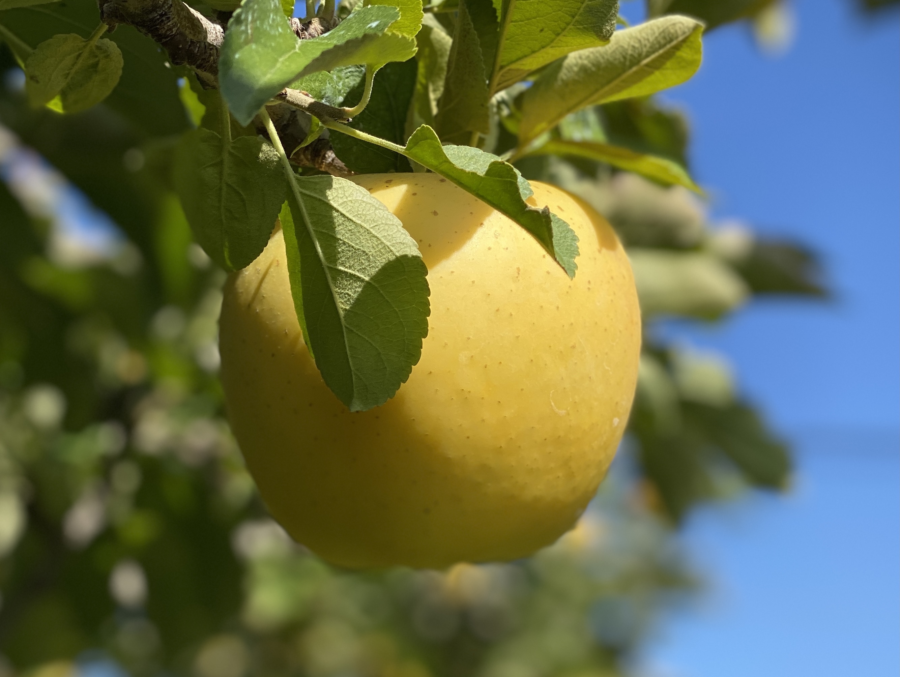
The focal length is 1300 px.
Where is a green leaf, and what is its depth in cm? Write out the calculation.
Pixel: (354, 289)
Opposite edges: (324, 176), (383, 402)
Apparent span = sqrt((383 - 324)^2 + (402 - 176)^2) = 234 px
Actual span ≈ 4.1 cm
Depth = focal length * actual span / apparent span = 1300 * 4.1 / 234 = 22.8 cm
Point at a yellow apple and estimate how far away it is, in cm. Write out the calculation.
Pixel: (457, 404)
Opposite edges: (259, 487), (634, 293)
Apparent span = sqrt((634 - 259)^2 + (487 - 293)^2) = 422 px
Actual span ≈ 7.9 cm
Depth = focal length * actual span / apparent span = 1300 * 7.9 / 422 = 24.3 cm
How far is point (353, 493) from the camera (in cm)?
24.6
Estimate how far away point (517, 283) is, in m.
0.24
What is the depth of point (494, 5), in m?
0.24
